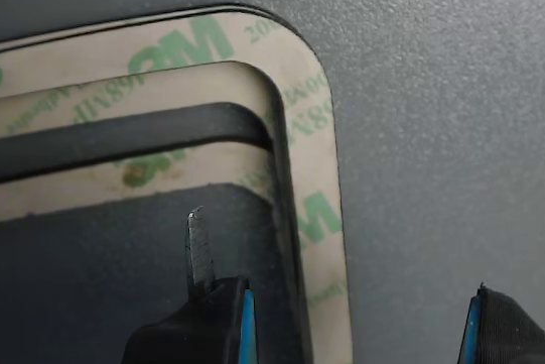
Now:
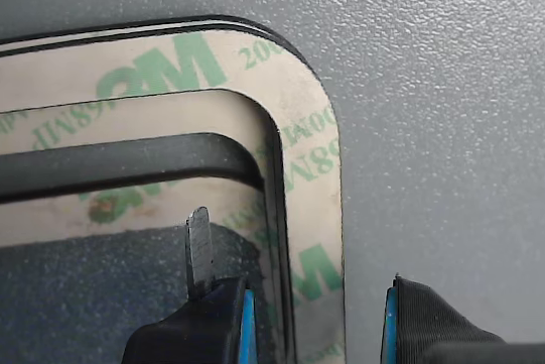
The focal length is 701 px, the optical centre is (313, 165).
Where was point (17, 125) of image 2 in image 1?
[60, 103]
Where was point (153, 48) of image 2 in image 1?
[174, 30]
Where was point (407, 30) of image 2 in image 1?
[391, 10]
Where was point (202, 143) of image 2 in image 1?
[220, 113]
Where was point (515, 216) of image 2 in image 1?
[500, 172]
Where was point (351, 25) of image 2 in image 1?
[342, 8]
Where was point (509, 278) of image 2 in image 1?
[499, 231]
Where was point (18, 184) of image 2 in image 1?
[61, 156]
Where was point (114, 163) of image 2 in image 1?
[145, 134]
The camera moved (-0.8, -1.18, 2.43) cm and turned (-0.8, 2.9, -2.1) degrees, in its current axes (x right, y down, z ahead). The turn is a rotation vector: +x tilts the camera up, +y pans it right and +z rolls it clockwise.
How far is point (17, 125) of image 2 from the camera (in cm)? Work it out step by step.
Same point in image 1: (60, 103)
Lens distortion: too large to triangulate
Estimated depth: about 13.2 cm
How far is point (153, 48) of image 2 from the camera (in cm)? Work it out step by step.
Same point in image 1: (174, 30)
Lens distortion: too large to triangulate
Estimated depth: about 11.7 cm
